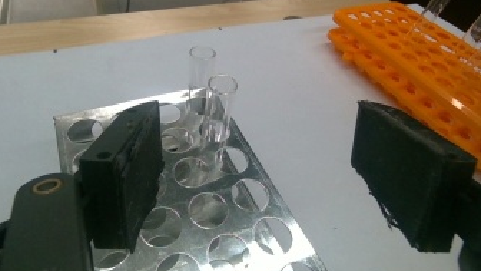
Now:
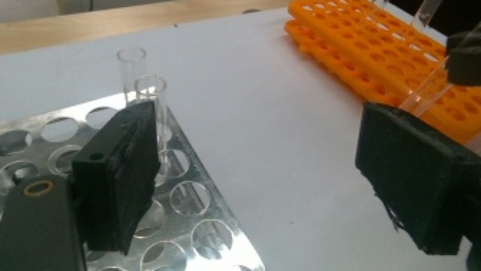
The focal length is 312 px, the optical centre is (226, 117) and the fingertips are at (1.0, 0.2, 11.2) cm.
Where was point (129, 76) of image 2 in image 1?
[197, 74]
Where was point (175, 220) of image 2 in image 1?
[237, 214]
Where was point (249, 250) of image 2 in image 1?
[309, 249]
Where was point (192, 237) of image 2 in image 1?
[254, 232]
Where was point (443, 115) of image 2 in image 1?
out of view
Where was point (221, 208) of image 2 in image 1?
[280, 207]
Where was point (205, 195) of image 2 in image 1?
[264, 193]
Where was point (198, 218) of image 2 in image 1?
[258, 215]
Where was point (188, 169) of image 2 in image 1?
[246, 167]
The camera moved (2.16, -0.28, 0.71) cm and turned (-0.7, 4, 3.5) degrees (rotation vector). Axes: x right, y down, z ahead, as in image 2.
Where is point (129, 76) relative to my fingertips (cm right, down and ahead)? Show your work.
In image 1: (197, 74)
Lens distortion: small
Without the rotation = (197, 74) rotated by (0.7, -4, -3.5) degrees = (172, 72)
Parallax in x = 172 - 129 = 43 px
Pixels from centre = 172 - 226 = -54 px
Depth = (focal length * move right - pixels from centre * move ahead) / parallax = (312 * 2.16 - (-54) * 0.71) / 43 = (673.92 - (-38.34)) / 43 = 712.26 / 43 = 16.6 cm
Right of the camera = (x - centre x) * depth / focal length = (129 - 226) * 16.6 / 312 = -5.2 cm
Down from the camera = (y - centre y) * depth / focal length = (76 - 117) * 16.6 / 312 = -2.2 cm
From the fingertips = (right, down, depth) - fingertips = (-5.2, -2.2, 16.6) - (1.0, 0.2, 11.2) = (-6.2, -2.4, 5.4) cm
Would closing now pinch that exact spot? no
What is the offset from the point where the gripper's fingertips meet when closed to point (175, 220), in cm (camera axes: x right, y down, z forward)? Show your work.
In image 1: (237, 214)
Lens distortion: small
Without the rotation = (237, 214) rotated by (0.7, -4, -3.5) degrees = (221, 210)
Parallax in x = 221 - 175 = 46 px
Pixels from centre = 221 - 226 = -5 px
Depth = (focal length * move right - pixels from centre * move ahead) / parallax = (312 * 2.16 - (-5) * 0.71) / 46 = (673.92 - (-3.55)) / 46 = 677.47 / 46 = 14.7 cm
Right of the camera = (x - centre x) * depth / focal length = (175 - 226) * 14.7 / 312 = -2.4 cm
Down from the camera = (y - centre y) * depth / focal length = (220 - 117) * 14.7 / 312 = 4.9 cm
From the fingertips = (right, down, depth) - fingertips = (-2.4, 4.9, 14.7) - (1.0, 0.2, 11.2) = (-3.4, 4.7, 3.5) cm
Would closing now pinch that exact spot? no
